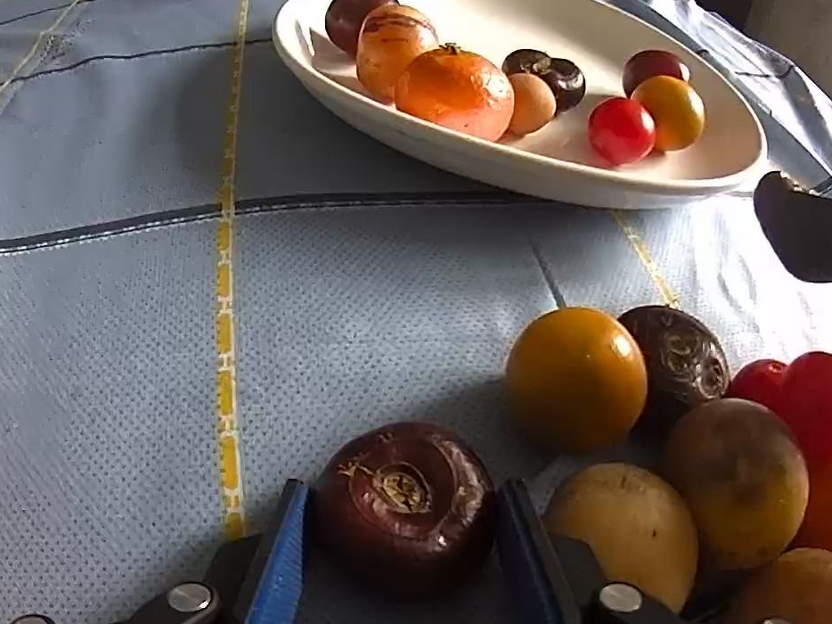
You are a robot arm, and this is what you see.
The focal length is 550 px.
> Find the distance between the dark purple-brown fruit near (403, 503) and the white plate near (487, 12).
0.335m.
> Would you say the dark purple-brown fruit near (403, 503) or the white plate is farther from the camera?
The white plate.
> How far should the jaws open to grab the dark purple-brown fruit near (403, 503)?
0.039m.
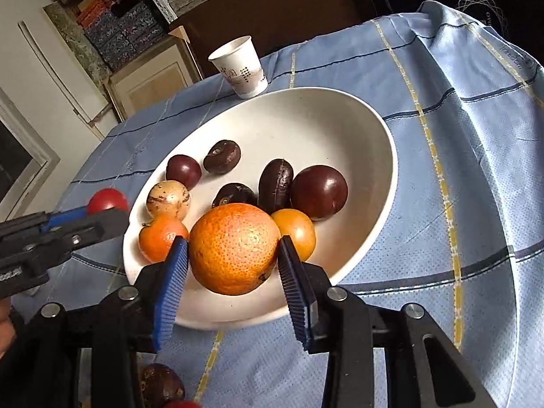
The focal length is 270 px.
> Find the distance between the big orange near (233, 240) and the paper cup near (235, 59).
0.314m.
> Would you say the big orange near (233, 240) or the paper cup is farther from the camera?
The paper cup.
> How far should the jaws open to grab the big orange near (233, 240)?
0.041m.
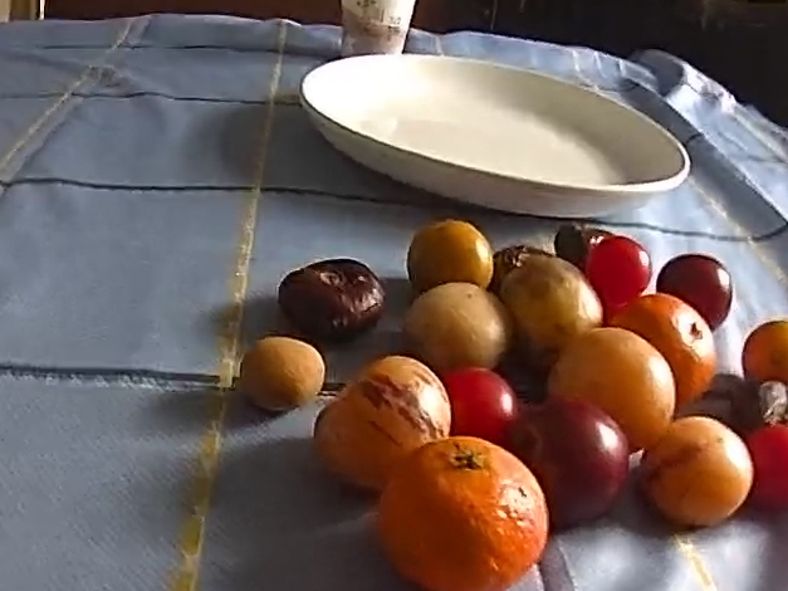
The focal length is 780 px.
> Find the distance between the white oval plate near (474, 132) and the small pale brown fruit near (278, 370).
0.330m.
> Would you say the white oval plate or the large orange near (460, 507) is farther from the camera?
The white oval plate.
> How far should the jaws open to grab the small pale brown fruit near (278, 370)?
0.029m.
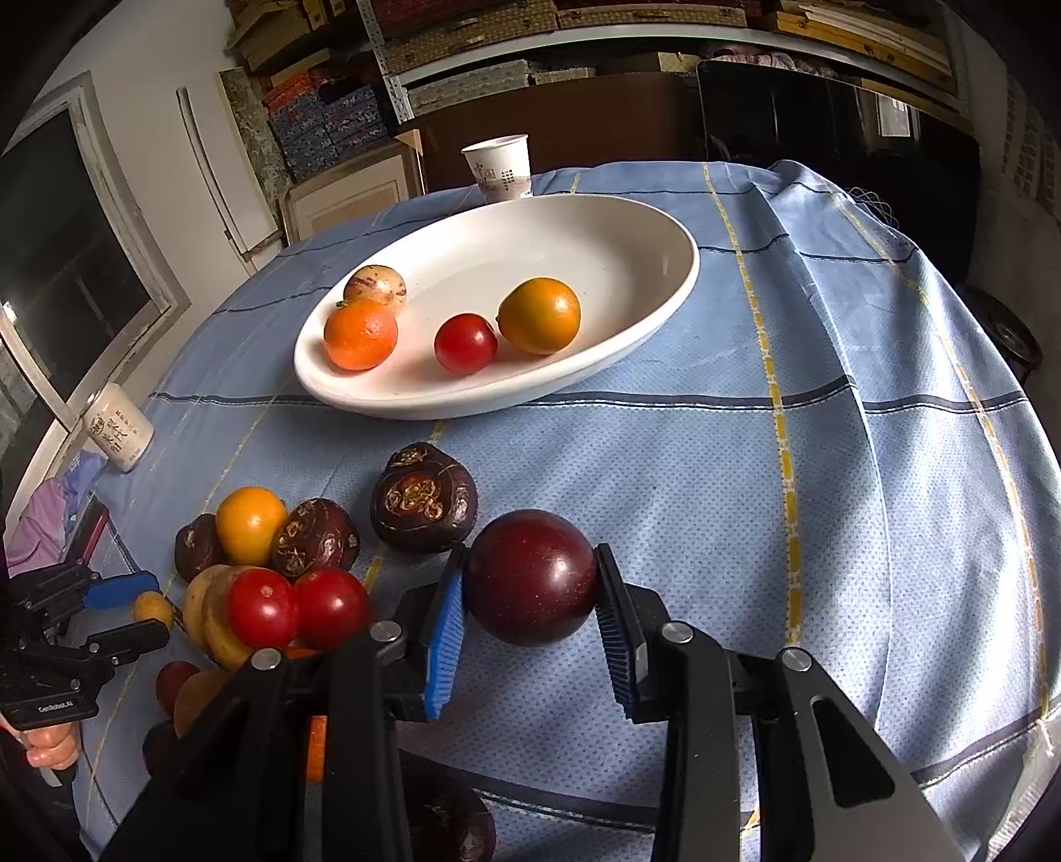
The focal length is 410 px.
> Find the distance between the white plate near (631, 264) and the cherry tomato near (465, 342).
0.133m.
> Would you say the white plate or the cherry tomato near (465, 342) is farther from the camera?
The white plate.
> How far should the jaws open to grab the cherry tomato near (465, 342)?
0.030m.
